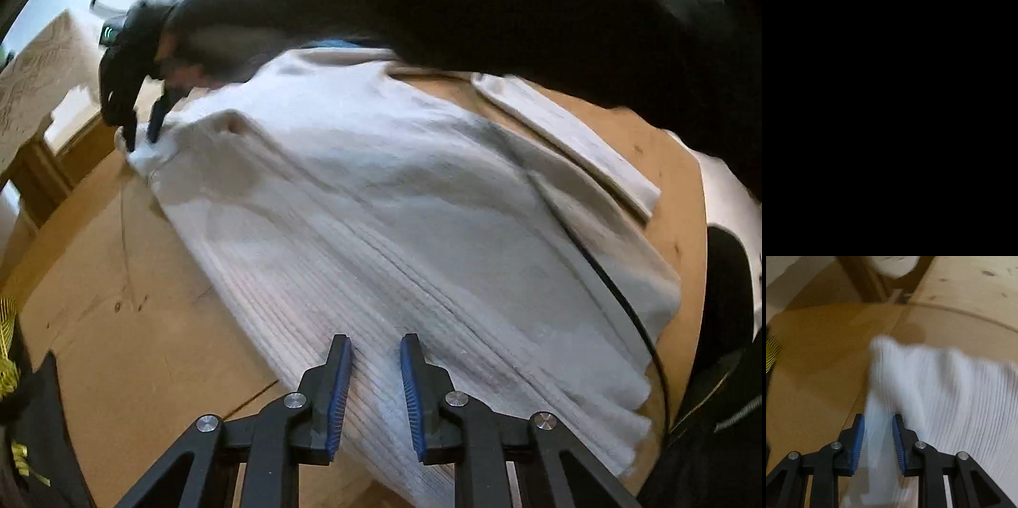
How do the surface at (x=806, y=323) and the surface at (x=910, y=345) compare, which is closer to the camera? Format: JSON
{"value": "surface at (x=910, y=345)"}
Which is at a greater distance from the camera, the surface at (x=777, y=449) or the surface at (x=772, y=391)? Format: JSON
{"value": "surface at (x=772, y=391)"}
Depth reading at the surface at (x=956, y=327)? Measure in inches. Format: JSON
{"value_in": 6.3}
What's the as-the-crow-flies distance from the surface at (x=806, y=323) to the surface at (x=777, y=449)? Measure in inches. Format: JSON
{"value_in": 12.1}
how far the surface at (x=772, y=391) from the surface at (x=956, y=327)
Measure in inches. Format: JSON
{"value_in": 14.4}
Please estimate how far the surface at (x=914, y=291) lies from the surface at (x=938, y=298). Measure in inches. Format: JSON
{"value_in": 2.0}
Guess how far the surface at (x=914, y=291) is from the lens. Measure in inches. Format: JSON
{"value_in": 8.4}
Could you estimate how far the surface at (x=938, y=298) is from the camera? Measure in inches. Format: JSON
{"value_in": 7.5}
